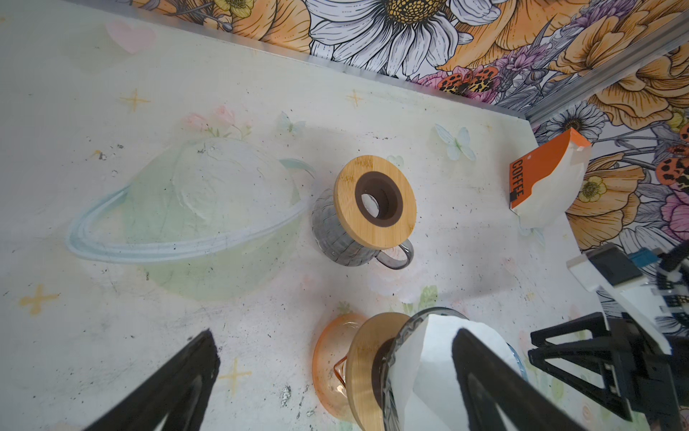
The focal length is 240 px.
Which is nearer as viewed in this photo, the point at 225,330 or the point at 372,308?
the point at 225,330

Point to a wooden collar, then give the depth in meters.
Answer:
(367,358), 0.213 meters

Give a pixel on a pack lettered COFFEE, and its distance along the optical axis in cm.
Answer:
(540, 179), 49.1 cm

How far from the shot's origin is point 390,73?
1.757 feet

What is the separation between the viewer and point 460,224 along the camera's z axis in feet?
1.505

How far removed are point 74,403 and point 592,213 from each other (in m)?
1.002

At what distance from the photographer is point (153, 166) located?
0.286m

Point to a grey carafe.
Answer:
(346, 231)

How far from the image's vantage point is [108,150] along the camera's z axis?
0.895 feet

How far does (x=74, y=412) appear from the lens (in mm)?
205

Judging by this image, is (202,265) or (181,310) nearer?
(181,310)

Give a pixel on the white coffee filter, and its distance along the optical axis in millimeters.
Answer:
(432, 355), 156 millimeters

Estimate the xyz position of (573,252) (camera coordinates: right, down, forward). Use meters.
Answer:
(0.574, 0.103, 0.583)

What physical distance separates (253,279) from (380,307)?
0.582 feet

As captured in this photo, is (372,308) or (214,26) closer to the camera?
(372,308)

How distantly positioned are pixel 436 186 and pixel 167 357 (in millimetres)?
461

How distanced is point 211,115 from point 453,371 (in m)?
0.374

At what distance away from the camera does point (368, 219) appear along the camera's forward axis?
25.0 centimetres

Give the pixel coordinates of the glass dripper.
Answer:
(400, 336)

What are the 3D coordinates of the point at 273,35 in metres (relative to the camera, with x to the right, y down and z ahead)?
(-0.110, -0.281, 0.425)

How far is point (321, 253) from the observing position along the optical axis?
1.090ft

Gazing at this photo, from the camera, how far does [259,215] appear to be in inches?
12.46
